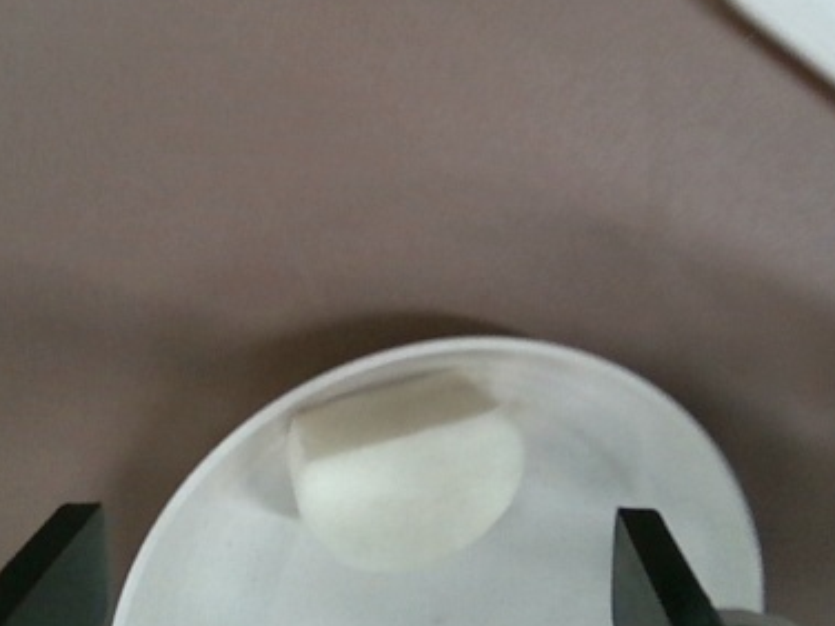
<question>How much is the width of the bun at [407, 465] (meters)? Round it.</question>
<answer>Close to 0.07 m.</answer>
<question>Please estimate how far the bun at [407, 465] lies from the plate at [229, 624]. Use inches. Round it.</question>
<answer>They're about 3 in apart.</answer>
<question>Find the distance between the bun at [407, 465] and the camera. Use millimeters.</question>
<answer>I'd estimate 257 mm.</answer>
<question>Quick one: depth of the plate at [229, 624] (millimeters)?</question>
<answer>Maybe 256 mm.</answer>
